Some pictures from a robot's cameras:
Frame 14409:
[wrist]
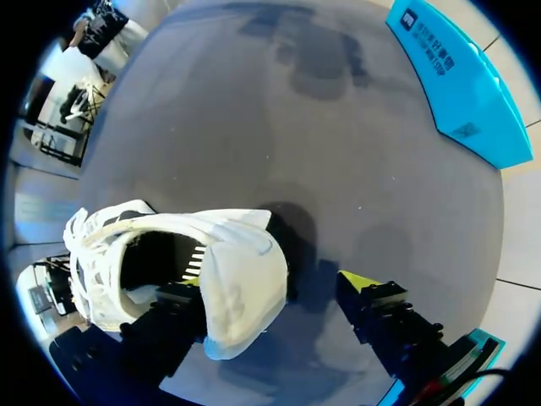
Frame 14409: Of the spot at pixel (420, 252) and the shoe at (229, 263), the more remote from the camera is the spot at pixel (420, 252).
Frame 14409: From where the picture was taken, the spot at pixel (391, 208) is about 16.5 cm away.
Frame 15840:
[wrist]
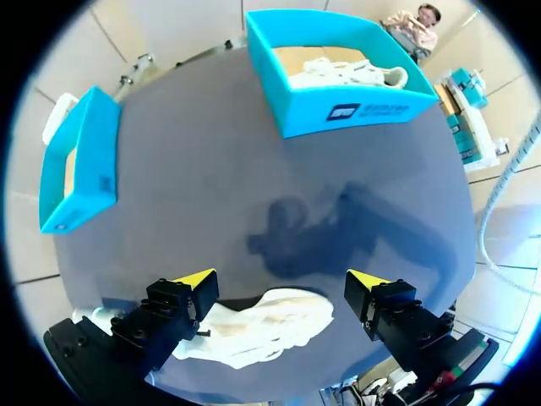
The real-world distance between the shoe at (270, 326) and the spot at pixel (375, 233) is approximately 26.5 cm.
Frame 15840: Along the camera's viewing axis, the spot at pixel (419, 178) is 35.3 cm out.
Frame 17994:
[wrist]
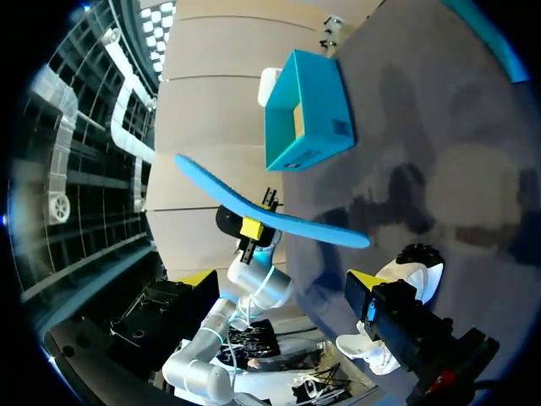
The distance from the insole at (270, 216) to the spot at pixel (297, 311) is 235.3 cm.
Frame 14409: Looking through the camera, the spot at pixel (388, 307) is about 6.0 cm away.
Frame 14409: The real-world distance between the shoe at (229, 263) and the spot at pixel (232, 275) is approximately 0.5 cm.
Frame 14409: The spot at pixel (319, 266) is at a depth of 16.3 cm.
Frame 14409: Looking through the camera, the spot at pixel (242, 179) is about 16.8 cm away.
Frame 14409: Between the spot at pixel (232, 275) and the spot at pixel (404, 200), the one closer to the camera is the spot at pixel (232, 275).
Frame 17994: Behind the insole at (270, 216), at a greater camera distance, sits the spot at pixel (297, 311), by 190.2 cm.
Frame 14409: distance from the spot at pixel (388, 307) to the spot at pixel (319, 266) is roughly 10.4 cm
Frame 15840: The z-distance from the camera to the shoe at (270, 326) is 21.5 cm.
